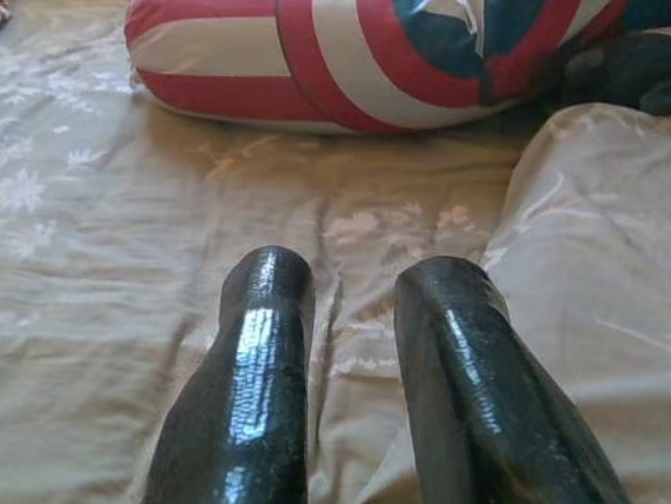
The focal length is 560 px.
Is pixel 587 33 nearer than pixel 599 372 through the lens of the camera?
No

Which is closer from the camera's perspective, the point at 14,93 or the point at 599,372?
the point at 599,372

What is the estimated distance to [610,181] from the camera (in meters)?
0.57

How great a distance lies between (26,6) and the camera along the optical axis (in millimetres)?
1197

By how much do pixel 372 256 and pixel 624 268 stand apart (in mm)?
257

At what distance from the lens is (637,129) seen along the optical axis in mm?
655

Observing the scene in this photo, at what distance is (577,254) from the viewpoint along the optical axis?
0.48 metres

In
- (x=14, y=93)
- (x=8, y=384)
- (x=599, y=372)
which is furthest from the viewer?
(x=14, y=93)

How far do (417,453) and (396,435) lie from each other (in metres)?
0.38

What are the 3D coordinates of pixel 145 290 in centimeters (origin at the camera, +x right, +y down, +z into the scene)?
(-19.4, 4.0, 56.2)

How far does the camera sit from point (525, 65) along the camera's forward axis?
0.74 m

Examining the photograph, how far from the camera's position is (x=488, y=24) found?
71.0 cm

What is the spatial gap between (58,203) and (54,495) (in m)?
0.38

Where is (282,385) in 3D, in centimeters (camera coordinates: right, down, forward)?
(-0.6, 1.6, 6.6)

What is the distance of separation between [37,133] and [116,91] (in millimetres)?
166

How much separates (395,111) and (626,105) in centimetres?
27.8

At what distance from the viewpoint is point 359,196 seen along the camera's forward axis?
714 mm

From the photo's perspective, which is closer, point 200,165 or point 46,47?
point 200,165

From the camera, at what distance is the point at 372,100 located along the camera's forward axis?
28.98 inches

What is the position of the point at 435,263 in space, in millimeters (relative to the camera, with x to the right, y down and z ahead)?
(17, 2, 97)

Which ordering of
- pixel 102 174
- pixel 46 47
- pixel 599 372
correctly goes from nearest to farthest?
pixel 599 372 < pixel 102 174 < pixel 46 47

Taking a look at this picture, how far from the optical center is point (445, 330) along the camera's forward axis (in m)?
0.08

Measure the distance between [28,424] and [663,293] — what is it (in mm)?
503
